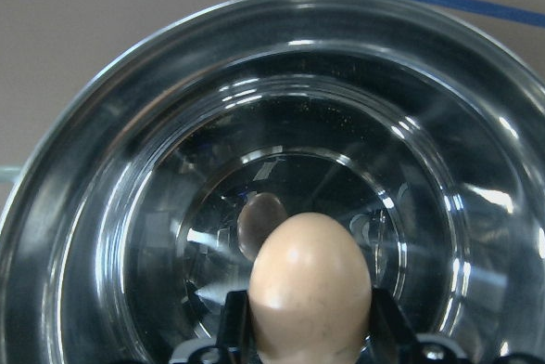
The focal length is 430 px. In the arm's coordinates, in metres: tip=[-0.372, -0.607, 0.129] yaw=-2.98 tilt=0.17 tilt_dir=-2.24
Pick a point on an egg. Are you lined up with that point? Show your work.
Egg: at (310, 284)
Going straight down, the gripper lands at: (307, 315)
Gap right in the picture ≈ -0.003 m
Gap up in the picture ≈ 0.018 m
Picture right, in the arm's axes = (cos(yaw), sin(yaw)) = (cos(-2.98), sin(-2.98)) = (-0.987, -0.161)
Picture up, in the arm's axes = (-sin(yaw), cos(yaw)) = (0.161, -0.987)
Move = gap right × picture right + gap up × picture up = -0.003 × (-0.987, -0.161) + 0.018 × (0.161, -0.987) = (0.006, -0.017) m
Target = tip + move = (-0.372, -0.607) + (0.006, -0.017) = (-0.366, -0.624) m
Length of the move = √(0.006² + (-0.017)²) = 0.018 m
Lined up (within 0.02 m)? 0.018 < 0.02, so yes
